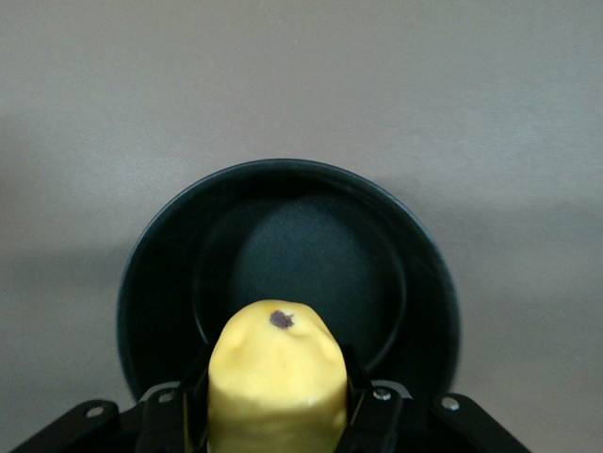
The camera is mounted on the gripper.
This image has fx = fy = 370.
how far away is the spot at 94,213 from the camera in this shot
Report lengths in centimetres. 27.3 centimetres
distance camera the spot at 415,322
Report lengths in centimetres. 24.0 centimetres
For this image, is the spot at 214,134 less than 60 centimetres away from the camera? Yes
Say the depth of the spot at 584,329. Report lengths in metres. 0.245 metres
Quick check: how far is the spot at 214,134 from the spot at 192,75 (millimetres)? 45 millimetres
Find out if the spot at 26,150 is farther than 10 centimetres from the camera Yes
